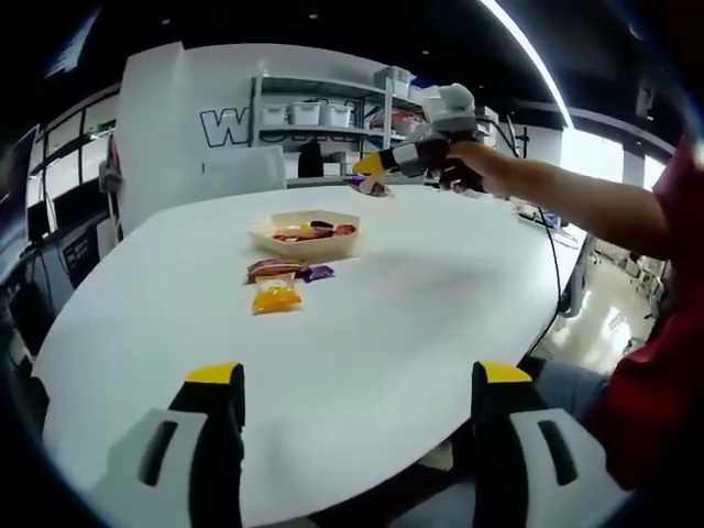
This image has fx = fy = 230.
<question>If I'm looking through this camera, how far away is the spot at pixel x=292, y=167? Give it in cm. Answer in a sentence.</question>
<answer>Looking through the camera, the spot at pixel x=292, y=167 is about 231.2 centimeters away.</answer>
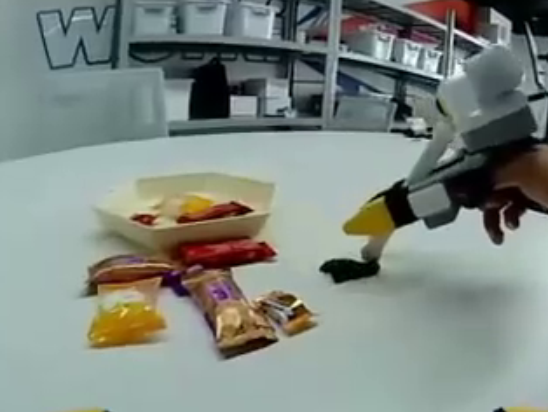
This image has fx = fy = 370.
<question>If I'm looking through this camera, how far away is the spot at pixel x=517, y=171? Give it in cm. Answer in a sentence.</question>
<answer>Looking through the camera, the spot at pixel x=517, y=171 is about 23.7 centimeters away.</answer>
